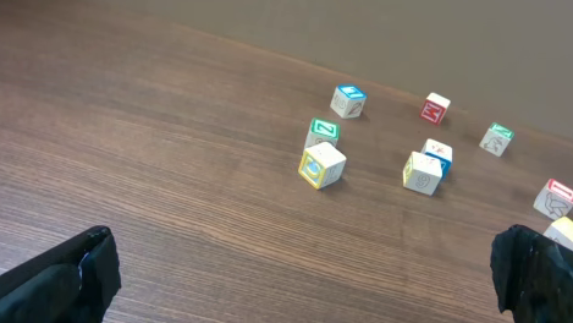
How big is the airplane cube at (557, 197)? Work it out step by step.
Real size ≈ 3.6 cm
Edge pixels: (547, 214), (564, 186)
Size in pixels = √((564 - 547)² + (214 - 186)²) = 33 px
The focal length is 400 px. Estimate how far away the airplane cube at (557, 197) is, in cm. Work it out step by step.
Distance = focal length · real size / size in pixels = 400 · 3.6 / 33 = 43.6 cm
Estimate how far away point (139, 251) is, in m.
0.273
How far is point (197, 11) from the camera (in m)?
0.620
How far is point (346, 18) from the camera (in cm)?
59.4
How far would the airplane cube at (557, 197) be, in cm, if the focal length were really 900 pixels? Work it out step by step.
Distance = focal length · real size / size in pixels = 900 · 3.6 / 33 = 98.2 cm
